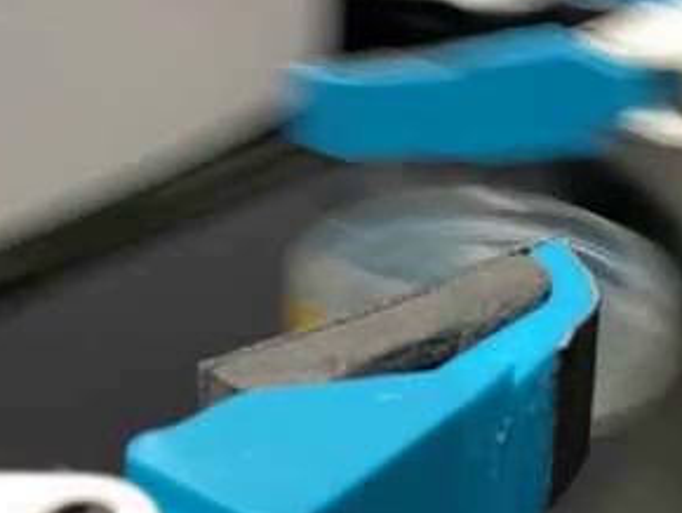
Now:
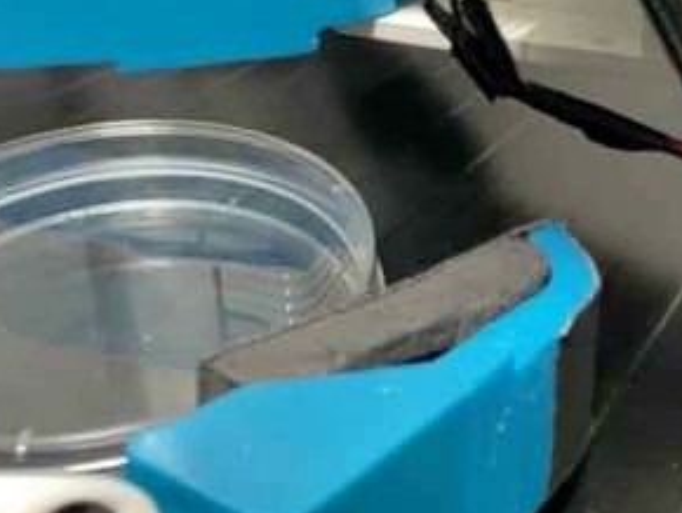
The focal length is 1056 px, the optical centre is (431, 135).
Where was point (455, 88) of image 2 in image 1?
[662, 179]
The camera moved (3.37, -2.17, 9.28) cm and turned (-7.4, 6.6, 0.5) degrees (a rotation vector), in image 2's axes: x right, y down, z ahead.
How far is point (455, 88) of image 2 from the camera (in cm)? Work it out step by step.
Match in image 1: (662, 179)
Lens distortion: small
With the camera's turn undone = (662, 179) rotated by (7.4, -6.6, -0.5) degrees = (537, 41)
Shift in x = 537 − 455 = 82 px
Pixels from centre = 537 − 431 = 106 px
Depth = (focal length × move right − pixels from centre × move ahead) ÷ shift = (1056 × 3.37 − 106 × 9.28) ÷ 82 = (3558.72 − 983.68) ÷ 82 = 2575.04 ÷ 82 = 31.4 cm
